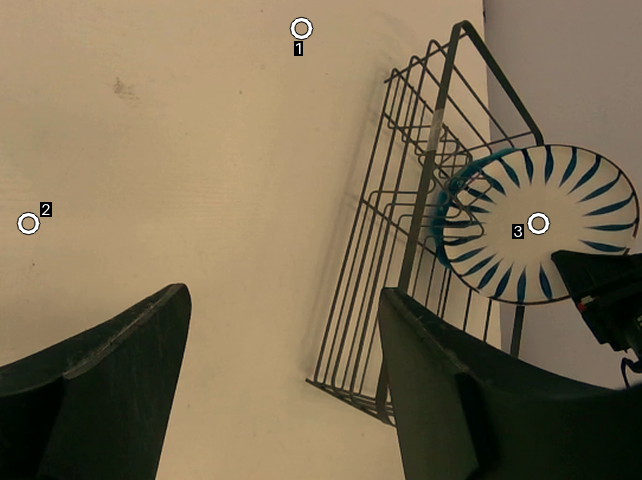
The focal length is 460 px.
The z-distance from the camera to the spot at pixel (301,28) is 0.459 metres.
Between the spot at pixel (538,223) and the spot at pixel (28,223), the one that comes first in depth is the spot at pixel (28,223).
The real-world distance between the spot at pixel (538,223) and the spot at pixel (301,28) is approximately 0.332 metres.
